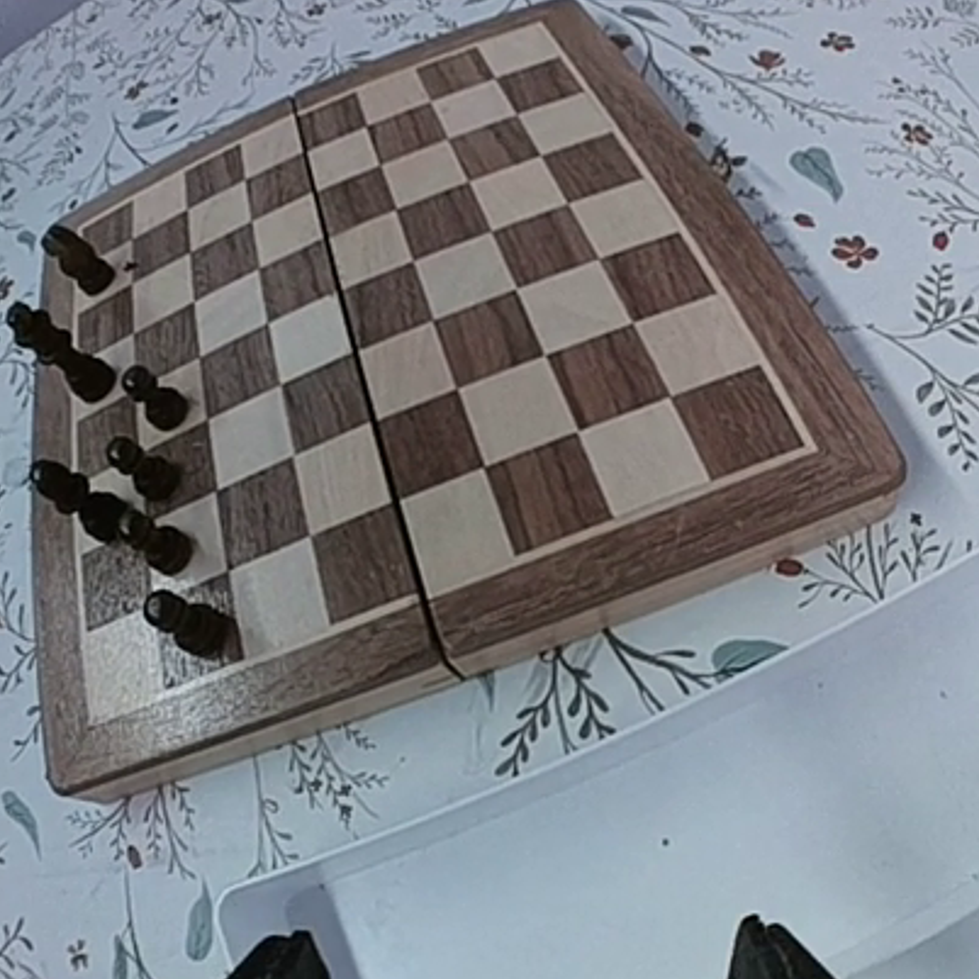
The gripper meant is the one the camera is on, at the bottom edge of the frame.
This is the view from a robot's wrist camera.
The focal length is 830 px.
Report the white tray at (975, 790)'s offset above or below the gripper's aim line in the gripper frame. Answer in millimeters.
Go 61 mm down.
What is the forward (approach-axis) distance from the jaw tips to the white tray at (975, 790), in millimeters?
Estimated 91 mm.
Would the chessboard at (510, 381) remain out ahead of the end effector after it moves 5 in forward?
Yep
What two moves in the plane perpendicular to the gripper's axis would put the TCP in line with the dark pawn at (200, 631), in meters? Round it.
Shift 0.09 m left and 0.04 m down.
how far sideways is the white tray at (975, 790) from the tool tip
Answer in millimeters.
Something like 130 mm right.
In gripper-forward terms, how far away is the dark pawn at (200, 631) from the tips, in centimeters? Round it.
14 cm forward.
